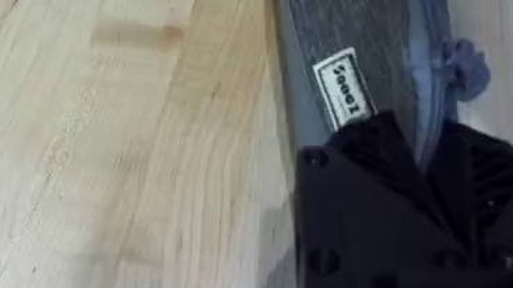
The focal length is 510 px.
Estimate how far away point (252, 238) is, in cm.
22.6
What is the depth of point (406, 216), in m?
0.132
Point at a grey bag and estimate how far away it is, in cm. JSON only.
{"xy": [352, 0], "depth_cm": 22.2}
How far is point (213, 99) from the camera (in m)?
0.258
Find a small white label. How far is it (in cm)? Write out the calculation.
Position in the image: (343, 90)
Edge pixels: (323, 95), (363, 82)
Size in pixels = sqrt((363 - 323)**2 + (95 - 82)**2) = 42 px
Actual size ~ 1.8 cm
Distance from the camera = focal length * actual size / size in pixels = 510 * 1.8 / 42 = 21.9 cm
